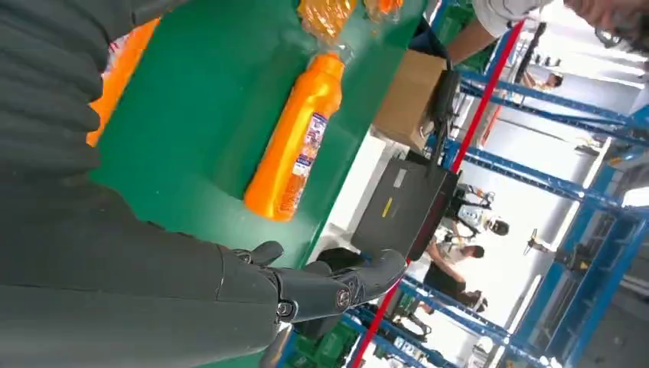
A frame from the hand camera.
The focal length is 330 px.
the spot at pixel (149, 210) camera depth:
0.38 m.
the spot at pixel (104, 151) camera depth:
0.31 m.
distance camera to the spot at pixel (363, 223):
1.16 m.
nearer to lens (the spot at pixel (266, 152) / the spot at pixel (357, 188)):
The spot at pixel (266, 152).
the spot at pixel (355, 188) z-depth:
0.89 m.
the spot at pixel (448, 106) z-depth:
0.79 m.
